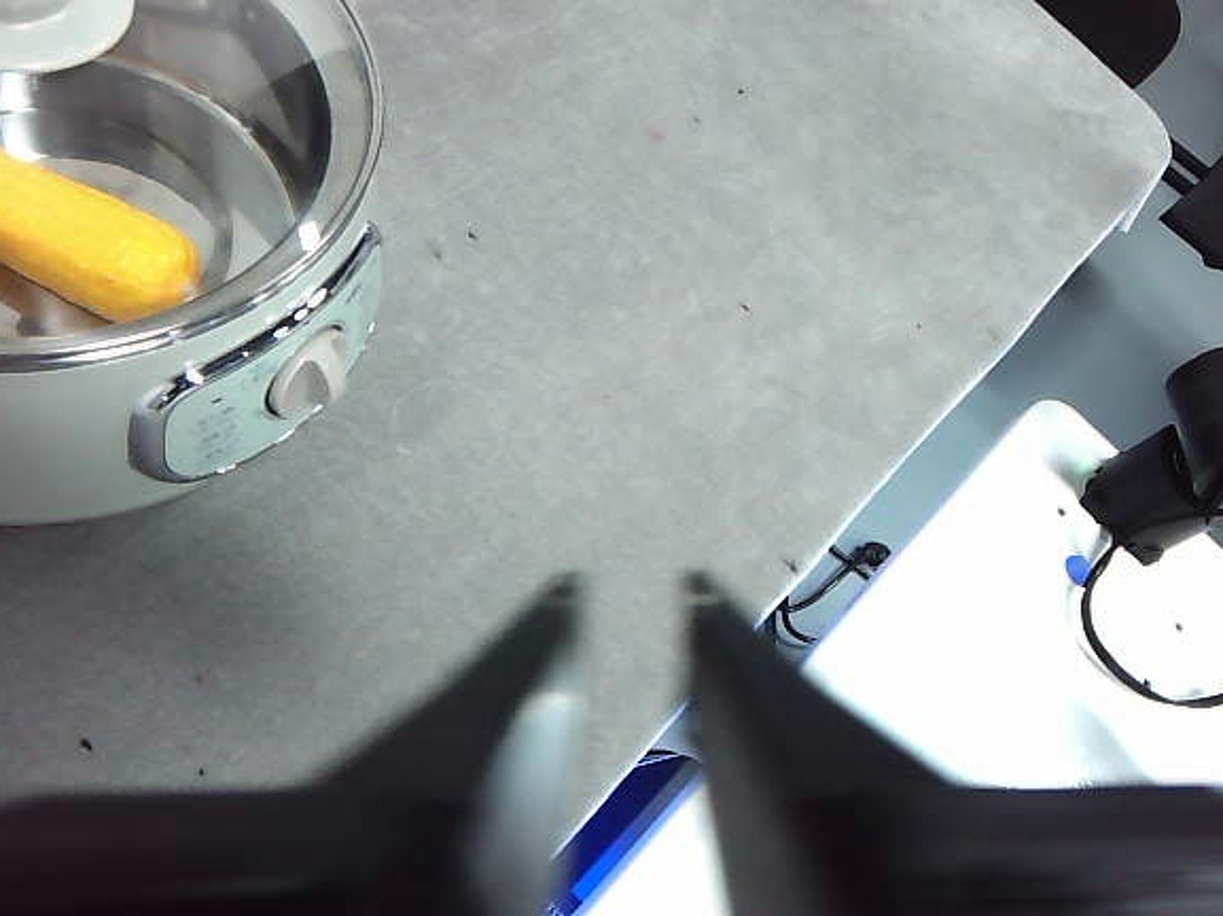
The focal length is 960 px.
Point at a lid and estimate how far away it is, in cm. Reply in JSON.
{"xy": [185, 68], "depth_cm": 42.1}
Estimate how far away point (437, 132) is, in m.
0.553
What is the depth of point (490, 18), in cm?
61.3
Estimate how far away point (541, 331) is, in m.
0.512
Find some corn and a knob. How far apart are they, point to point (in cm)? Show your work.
Corn: at (115, 259), depth ≈ 34.8 cm
Knob: at (308, 384), depth ≈ 35.3 cm
Gap across the image ≈ 8.0 cm
Depth gap = 35.3 - 34.8 = 0.5 cm
Distance = √(gap across the image² + depth gap²) = √(8.0² + 0.5²) = 8.0 cm
